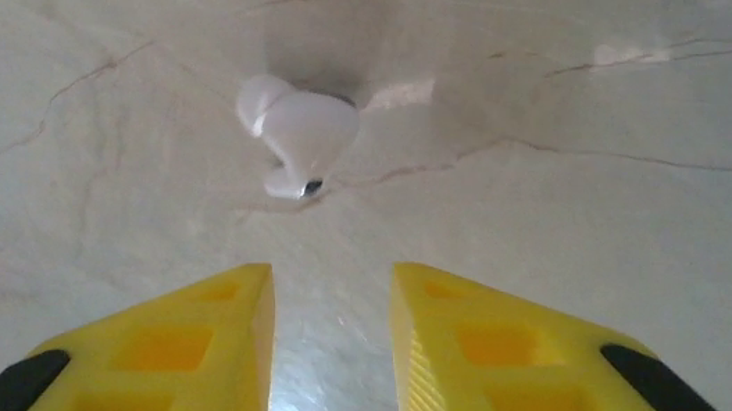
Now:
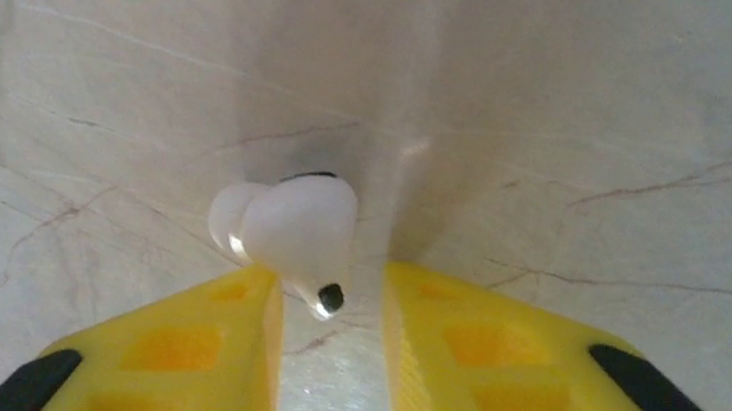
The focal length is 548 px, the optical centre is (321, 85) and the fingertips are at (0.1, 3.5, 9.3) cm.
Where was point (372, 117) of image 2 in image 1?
out of view
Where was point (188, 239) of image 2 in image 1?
[211, 96]
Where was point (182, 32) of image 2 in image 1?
out of view
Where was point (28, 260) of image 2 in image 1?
[64, 112]
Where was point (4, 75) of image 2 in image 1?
out of view
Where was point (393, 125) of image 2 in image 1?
out of view
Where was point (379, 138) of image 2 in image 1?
[391, 5]
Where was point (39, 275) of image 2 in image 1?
[72, 127]
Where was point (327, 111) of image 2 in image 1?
out of view
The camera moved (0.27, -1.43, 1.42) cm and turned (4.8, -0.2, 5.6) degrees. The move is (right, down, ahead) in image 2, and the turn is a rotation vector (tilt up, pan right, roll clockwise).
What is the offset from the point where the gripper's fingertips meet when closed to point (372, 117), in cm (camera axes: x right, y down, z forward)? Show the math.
In image 1: out of view, so can't triangulate
Depth ≈ 7.7 cm
Right of the camera = (x − centre x) × depth / focal length = (372 − 321) × 7.7 / 548 = 0.7 cm
Down from the camera = (y − centre y) × depth / focal length = (117 − 85) × 7.7 / 548 = 0.4 cm
Offset = (right, down, depth) − fingertips = (0.7, 0.4, 7.7) − (0.1, 3.5, 9.3) = (0.6, -3.1, -1.6) cm
Would the fingertips close on that exact spot? no
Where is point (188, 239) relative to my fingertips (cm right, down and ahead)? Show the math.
In image 1: (211, 96)
Lens distortion: small
Without the rotation = (211, 96) rotated by (-4.8, 0.2, -5.6) degrees = (216, 153)
Shift in y = 153 − 239 = -86 px
Pixels from centre = 153 − 85 = 68 px
Depth = (focal length × move down − pixels from centre × move ahead) / shift = (548 × (-1.43) − 68 × 1.42) / (-86) = (-783.64 − 96.56) / (-86) = -880.2 / (-86) = 10.2 cm
Right of the camera = (x − centre x) × depth / focal length = (188 − 321) × 10.2 / 548 = -2.5 cm
Down from the camera = (y − centre y) × depth / focal length = (239 − 85) × 10.2 / 548 = 2.9 cm
Offset = (right, down, depth) − fingertips = (-2.5, 2.9, 10.2) − (0.1, 3.5, 9.3) = (-2.6, -0.6, 0.9) cm
Would the fingertips close on that exact spot? maybe
